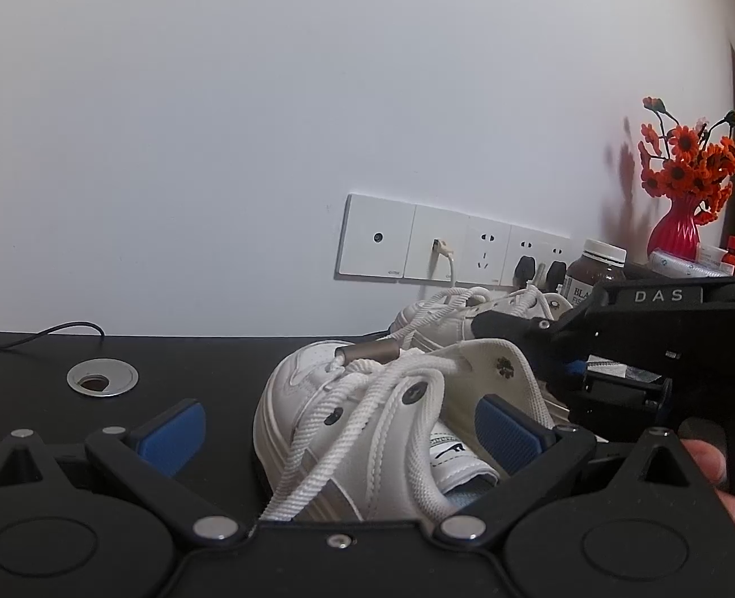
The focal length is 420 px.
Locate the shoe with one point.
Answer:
(373, 422)

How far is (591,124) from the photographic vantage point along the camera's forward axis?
64.6 centimetres

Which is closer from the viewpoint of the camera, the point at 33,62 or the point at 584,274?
the point at 33,62

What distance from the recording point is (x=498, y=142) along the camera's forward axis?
0.551 m

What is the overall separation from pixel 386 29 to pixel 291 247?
0.286 m

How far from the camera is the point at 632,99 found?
0.698 m

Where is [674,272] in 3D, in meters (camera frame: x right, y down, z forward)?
(0.545, -0.047, 0.599)

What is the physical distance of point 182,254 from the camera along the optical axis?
0.394 m

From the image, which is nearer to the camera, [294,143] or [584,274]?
[294,143]

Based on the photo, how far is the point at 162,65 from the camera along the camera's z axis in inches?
12.81

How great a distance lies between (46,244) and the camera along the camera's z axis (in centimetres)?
31.8

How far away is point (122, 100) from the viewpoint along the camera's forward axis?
0.317 m

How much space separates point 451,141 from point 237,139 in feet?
0.896

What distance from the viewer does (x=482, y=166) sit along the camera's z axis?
1.801 feet

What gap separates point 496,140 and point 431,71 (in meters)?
0.141

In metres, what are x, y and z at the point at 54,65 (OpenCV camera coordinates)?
(-0.290, -0.223, 0.268)

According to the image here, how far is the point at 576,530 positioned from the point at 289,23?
18.52 inches

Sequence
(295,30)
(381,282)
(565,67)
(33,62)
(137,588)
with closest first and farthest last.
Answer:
(137,588)
(33,62)
(295,30)
(381,282)
(565,67)
